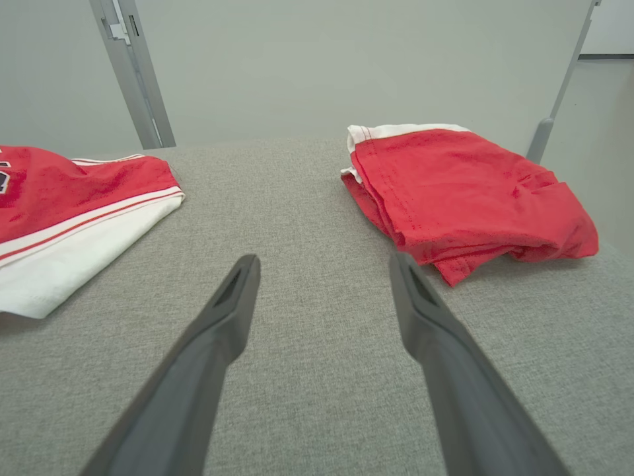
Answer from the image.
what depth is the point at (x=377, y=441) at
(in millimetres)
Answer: 159 millimetres, roughly.
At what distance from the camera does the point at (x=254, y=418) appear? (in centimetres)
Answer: Roughly 16.5 centimetres from the viewpoint.
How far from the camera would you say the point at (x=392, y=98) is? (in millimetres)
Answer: The depth is 769 millimetres.
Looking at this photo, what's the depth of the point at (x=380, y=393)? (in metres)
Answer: It's about 0.175 metres away.
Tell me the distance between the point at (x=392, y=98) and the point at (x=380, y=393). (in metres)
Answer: I'd say 0.738 metres.
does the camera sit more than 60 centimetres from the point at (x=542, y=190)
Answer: No
